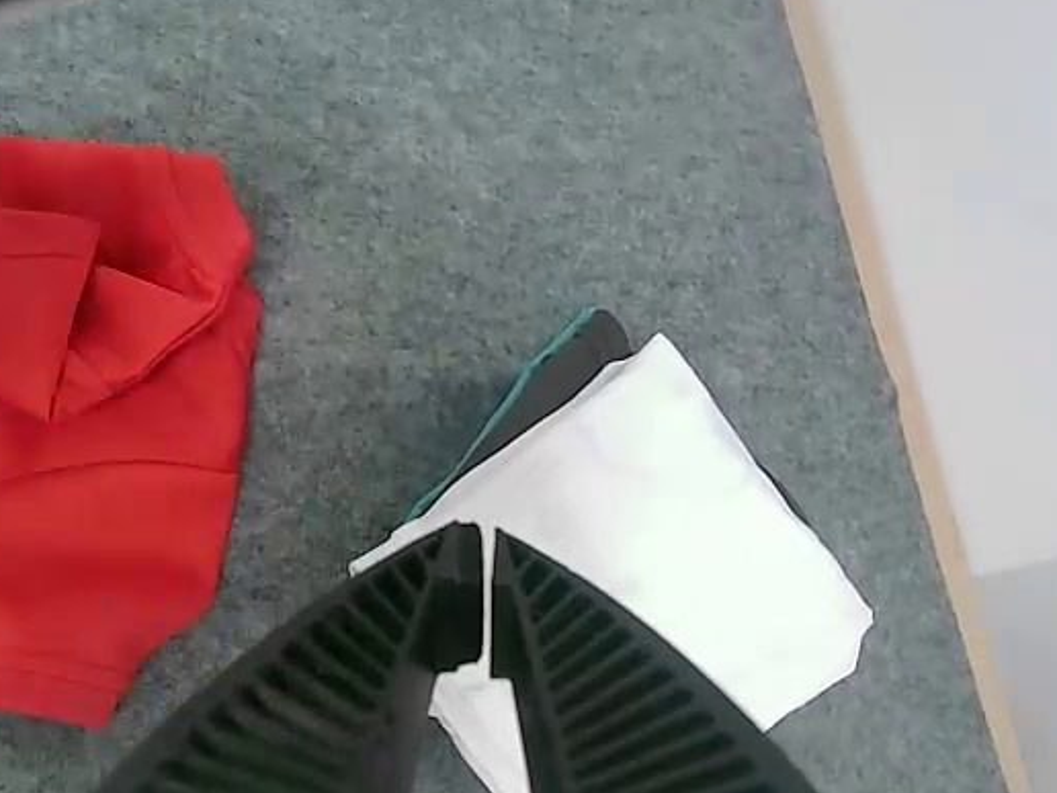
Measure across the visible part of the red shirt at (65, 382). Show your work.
Actual size ~ 19.4 cm
Opposite edges: (65, 144), (65, 720)
Size in pixels = 720 - 144 = 576 px
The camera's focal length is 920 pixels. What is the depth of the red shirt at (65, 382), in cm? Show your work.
Distance from the camera = focal length * actual size / size in pixels = 920 * 19.4 / 576 = 31.0 cm
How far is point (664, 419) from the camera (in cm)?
36.6
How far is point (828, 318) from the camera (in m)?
0.522
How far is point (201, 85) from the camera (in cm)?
38.5
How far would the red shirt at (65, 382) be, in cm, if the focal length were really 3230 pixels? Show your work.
Distance from the camera = focal length * actual size / size in pixels = 3230 * 19.4 / 576 = 108.8 cm
